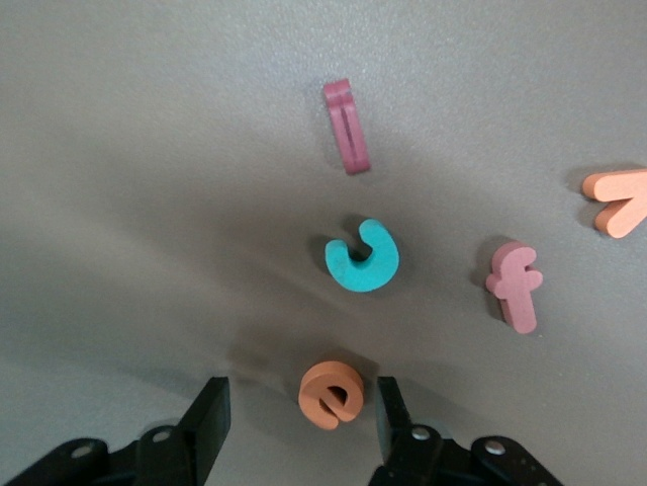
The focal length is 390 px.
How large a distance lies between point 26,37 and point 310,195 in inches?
4.02

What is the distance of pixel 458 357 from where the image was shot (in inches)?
6.05

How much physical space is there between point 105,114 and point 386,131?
0.094 metres

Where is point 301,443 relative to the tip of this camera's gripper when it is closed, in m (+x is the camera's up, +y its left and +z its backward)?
(-0.022, 0.000, -0.004)

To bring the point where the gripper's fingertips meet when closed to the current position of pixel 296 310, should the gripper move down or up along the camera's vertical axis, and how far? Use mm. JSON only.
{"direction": "up", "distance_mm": 38}

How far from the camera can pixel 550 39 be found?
0.119 metres

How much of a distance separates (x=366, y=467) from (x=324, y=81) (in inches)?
6.20

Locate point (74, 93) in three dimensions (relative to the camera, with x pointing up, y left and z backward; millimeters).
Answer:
(51, 83, -128)

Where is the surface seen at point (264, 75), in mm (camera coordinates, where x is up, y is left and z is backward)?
(55, 20, -125)

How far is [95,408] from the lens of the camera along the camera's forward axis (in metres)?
0.165

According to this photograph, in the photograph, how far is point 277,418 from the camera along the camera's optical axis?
6.47 inches

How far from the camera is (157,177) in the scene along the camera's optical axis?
13.5 centimetres

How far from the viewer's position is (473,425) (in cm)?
16.3

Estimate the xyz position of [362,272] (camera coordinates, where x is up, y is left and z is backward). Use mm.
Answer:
(-9, -12, -137)

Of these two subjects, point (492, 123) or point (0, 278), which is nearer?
point (492, 123)

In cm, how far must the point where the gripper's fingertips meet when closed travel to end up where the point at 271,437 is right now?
2.4

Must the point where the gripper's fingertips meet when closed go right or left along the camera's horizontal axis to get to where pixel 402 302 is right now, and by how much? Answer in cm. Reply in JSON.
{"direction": "right", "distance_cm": 3.9}

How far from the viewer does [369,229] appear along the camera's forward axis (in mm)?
132

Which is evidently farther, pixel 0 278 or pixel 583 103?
pixel 0 278

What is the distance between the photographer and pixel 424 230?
13.9cm

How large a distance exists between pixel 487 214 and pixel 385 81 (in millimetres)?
57

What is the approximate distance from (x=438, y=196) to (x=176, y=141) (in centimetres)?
9.1

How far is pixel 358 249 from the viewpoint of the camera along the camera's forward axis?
142 millimetres

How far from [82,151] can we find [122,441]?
12.4 cm
